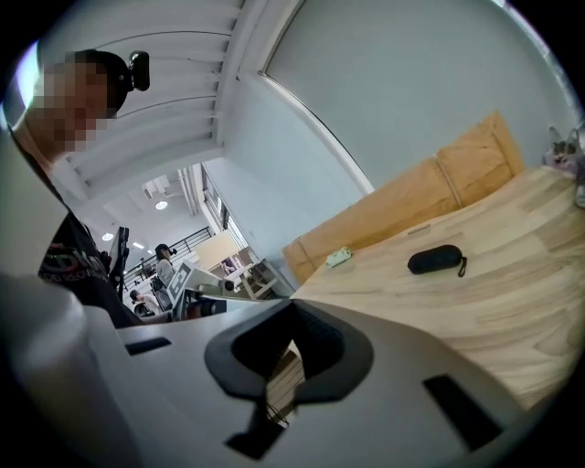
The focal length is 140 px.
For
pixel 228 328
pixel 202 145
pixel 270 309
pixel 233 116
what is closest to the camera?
pixel 228 328

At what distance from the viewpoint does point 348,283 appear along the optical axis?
0.556 m

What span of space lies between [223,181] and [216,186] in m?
0.569

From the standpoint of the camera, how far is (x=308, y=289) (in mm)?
760

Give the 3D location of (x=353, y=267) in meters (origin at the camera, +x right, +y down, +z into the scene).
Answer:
(0.314, 0.193, 0.664)

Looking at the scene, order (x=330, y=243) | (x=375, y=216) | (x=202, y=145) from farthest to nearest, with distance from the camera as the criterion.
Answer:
(x=202, y=145), (x=330, y=243), (x=375, y=216)

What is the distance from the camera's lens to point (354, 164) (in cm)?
85.9

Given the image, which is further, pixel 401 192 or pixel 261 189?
pixel 261 189

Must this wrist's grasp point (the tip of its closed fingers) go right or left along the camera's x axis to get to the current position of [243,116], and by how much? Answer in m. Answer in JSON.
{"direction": "left", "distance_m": 0.511}

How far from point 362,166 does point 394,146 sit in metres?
0.246

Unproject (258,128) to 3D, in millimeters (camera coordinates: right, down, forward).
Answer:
(-324, -965, 1121)

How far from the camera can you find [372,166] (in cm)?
79.1

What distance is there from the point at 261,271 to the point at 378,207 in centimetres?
207.0

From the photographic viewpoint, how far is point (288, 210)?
1348 mm

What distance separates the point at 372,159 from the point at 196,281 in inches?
40.99

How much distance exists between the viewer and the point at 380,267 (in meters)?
0.504

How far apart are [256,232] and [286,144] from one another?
144.6 cm

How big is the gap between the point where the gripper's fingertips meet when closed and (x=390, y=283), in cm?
45.0

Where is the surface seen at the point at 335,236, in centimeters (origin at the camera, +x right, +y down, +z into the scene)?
(31.4, 4.7, 98.9)

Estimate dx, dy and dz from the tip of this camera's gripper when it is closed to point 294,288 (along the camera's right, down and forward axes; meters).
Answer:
(0.036, 0.651, 1.475)

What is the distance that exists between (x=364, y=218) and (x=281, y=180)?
0.806 m

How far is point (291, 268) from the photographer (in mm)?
1613

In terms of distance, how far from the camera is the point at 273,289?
2248 mm

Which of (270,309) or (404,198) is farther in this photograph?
(404,198)

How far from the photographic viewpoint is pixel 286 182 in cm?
119.6

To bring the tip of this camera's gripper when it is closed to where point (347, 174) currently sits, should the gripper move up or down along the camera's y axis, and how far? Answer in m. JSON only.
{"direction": "up", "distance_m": 0.394}

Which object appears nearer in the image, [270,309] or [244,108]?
[270,309]
